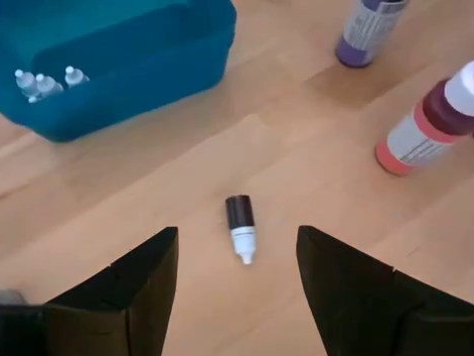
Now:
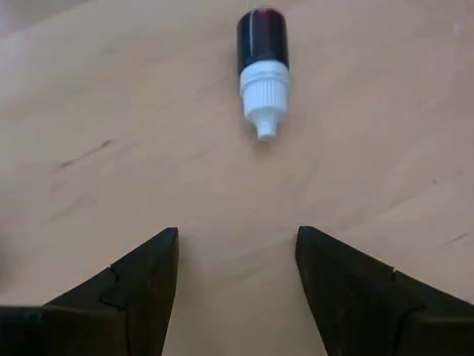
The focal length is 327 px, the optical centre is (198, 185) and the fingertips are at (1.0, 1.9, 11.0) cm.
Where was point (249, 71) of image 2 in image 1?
[236, 232]
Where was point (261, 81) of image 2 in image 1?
[242, 237]
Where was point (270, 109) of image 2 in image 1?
[248, 252]
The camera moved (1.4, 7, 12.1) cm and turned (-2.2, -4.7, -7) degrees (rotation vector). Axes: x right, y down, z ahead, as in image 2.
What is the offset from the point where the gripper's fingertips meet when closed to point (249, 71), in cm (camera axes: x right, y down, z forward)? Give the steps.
In image 1: (236, 232)
Lens distortion: small
Corrected for the turn = (236, 232) rotated by (2.2, 4.7, 7) degrees = (258, 226)
Parallax in y = 226 - 71 = 155 px
Pixels from centre = 226 - 185 = 41 px
Depth = (focal length * move down - pixels from centre * move ahead) / parallax = (327 * 7 - 41 * 12.1) / 155 = (2289 - 496.1) / 155 = 1792.9 / 155 = 11.6 cm
Right of the camera = (x - centre x) * depth / focal length = (249 - 198) * 11.6 / 327 = 1.8 cm
Down from the camera = (y - centre y) * depth / focal length = (71 - 185) * 11.6 / 327 = -4.0 cm
Offset = (right, down, depth) - fingertips = (1.8, -4.0, 11.6) - (1.0, 1.9, 11.0) = (0.8, -5.9, 0.6) cm
Between the fingers? no
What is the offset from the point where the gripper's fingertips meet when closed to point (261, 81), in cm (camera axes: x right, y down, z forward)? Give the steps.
In image 1: (242, 237)
Lens distortion: small
Corrected for the turn = (242, 237) rotated by (2.2, 4.7, 7) degrees = (263, 231)
Parallax in y = 231 - 81 = 150 px
Pixels from centre = 231 - 185 = 46 px
Depth = (focal length * move down - pixels from centre * move ahead) / parallax = (327 * 7 - 46 * 12.1) / 150 = (2289 - 556.6) / 150 = 1732.4 / 150 = 11.5 cm
Right of the camera = (x - centre x) * depth / focal length = (261 - 198) * 11.5 / 327 = 2.2 cm
Down from the camera = (y - centre y) * depth / focal length = (81 - 185) * 11.5 / 327 = -3.7 cm
Offset = (right, down, depth) - fingertips = (2.2, -3.7, 11.5) - (1.0, 1.9, 11.0) = (1.2, -5.6, 0.5) cm
Between the fingers? no
